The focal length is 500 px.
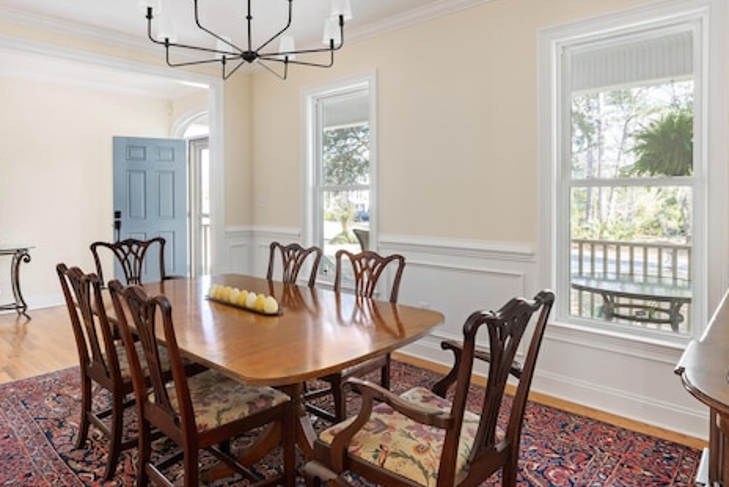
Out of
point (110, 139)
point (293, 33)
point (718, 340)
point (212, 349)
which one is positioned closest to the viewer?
point (718, 340)

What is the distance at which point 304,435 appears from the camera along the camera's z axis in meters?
2.08

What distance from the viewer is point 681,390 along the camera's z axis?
2932mm

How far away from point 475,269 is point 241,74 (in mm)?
3158

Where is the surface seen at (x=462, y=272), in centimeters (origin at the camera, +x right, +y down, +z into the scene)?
(70, 20, 372)

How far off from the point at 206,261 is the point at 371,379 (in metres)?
4.22

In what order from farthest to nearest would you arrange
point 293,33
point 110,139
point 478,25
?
point 110,139 → point 293,33 → point 478,25

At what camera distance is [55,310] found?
5.40 m

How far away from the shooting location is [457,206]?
3.71 m

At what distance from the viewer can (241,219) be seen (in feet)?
16.9

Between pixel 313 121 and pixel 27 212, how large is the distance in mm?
3474

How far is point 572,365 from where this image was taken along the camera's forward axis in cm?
331

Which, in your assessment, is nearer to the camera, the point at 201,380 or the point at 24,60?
the point at 201,380

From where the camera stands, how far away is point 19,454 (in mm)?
2408

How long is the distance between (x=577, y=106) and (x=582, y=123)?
0.38 feet

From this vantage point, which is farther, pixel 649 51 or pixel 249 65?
pixel 249 65

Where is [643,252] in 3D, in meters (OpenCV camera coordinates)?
(1.65, 0.04, 3.13)

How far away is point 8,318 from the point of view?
198 inches

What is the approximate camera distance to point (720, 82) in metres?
2.68

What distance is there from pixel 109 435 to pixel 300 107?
3.33 metres

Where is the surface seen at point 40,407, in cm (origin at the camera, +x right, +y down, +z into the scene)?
(-198, 99, 294)

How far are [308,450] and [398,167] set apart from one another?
8.23 ft

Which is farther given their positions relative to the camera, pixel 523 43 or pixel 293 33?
pixel 293 33
